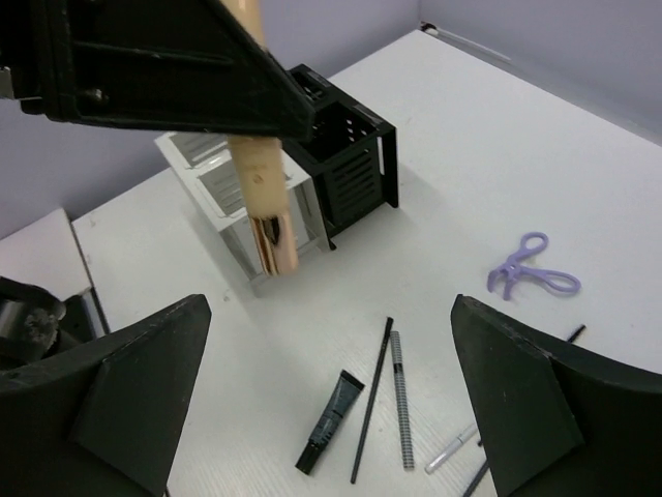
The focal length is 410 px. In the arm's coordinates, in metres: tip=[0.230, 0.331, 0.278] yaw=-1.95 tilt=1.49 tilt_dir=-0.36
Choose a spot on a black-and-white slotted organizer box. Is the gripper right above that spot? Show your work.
Black-and-white slotted organizer box: pixel (347, 155)
Spot straight below the gripper: (377, 448)
Error right in the picture ≈ -0.007 m
Error up in the picture ≈ 0.249 m
Picture right, in the arm's axes = (cos(yaw), sin(yaw)) = (cos(-1.95), sin(-1.95)) = (-0.370, -0.929)
Picture up, in the arm's axes = (-sin(yaw), cos(yaw)) = (0.929, -0.370)
Move = error right × picture right + error up × picture up = -0.007 × (-0.370, -0.929) + 0.249 × (0.929, -0.370) = (0.234, -0.086) m
Target = tip + move = (0.230, 0.331) + (0.234, -0.086) = (0.464, 0.245) m
Distance to move = √(0.234² + (-0.086)²) = 0.249 m
Lined up (within 0.02 m)? 0.249 ≥ 0.02, so no
